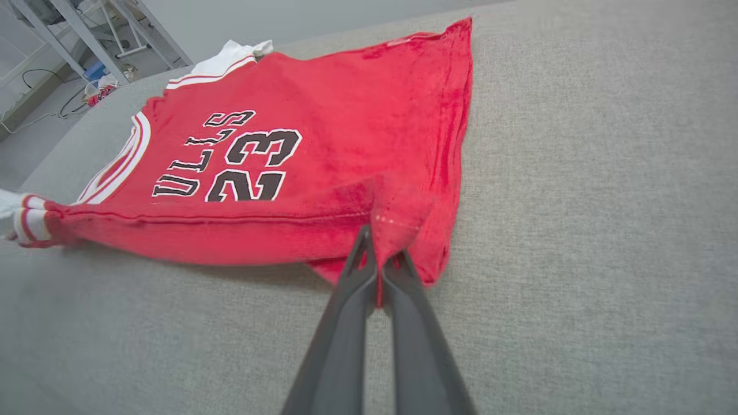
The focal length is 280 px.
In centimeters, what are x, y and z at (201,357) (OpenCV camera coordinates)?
(-11.9, 10.9, 19.9)

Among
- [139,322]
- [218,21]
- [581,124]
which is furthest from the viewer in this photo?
[218,21]

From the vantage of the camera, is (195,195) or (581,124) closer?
(581,124)

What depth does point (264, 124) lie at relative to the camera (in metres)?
0.290

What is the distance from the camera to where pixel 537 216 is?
173mm

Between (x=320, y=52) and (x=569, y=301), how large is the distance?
0.368m

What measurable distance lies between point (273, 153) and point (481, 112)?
0.185 m

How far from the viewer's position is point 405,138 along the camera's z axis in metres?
0.226

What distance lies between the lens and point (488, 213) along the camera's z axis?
182mm

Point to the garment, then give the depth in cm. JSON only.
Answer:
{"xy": [322, 144], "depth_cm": 24.7}

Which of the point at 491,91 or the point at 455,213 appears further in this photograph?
the point at 491,91

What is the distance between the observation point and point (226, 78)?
1.220ft

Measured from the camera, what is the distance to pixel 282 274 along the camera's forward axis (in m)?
0.206

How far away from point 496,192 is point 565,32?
7.55 inches

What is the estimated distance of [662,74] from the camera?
200 mm

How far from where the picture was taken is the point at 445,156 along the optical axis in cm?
20.4

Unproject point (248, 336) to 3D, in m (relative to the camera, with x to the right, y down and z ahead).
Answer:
(-0.083, 0.091, 0.195)

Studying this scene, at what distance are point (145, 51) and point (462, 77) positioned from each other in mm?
2798
